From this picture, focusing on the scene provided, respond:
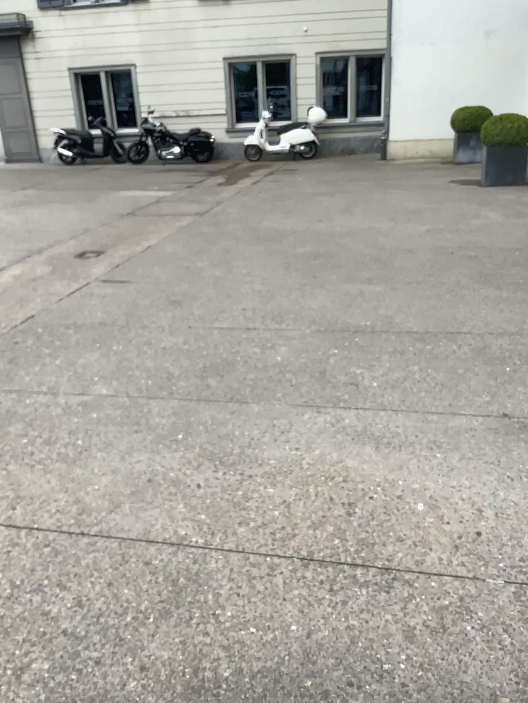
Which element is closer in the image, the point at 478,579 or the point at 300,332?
the point at 478,579

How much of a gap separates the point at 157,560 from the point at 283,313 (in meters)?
2.64

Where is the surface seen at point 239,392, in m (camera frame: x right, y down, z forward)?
(-0.13, 0.28, 3.33)

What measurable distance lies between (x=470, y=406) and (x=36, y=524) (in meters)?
2.12

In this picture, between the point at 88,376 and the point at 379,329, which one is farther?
the point at 379,329

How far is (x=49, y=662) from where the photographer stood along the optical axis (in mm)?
1782

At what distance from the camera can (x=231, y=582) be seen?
202cm

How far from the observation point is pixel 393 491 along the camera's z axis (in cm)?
242

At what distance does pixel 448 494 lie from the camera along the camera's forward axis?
2373 millimetres

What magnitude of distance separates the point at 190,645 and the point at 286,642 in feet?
0.97

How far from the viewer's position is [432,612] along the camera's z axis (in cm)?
185

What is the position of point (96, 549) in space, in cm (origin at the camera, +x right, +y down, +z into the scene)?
(-63, 77, 221)

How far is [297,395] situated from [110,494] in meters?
1.18

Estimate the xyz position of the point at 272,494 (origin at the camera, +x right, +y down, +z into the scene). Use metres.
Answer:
(0.04, 0.63, 2.45)

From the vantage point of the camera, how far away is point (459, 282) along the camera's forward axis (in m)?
4.96

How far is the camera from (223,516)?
2346mm

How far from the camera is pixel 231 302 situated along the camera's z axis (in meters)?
4.81

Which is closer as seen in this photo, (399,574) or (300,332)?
(399,574)

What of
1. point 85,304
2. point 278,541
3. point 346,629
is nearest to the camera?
point 346,629

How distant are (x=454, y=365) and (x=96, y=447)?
208cm

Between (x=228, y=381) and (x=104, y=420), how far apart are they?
75 centimetres

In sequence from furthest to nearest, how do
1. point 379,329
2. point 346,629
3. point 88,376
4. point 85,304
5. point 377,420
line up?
1. point 85,304
2. point 379,329
3. point 88,376
4. point 377,420
5. point 346,629

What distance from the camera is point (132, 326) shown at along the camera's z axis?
443 centimetres
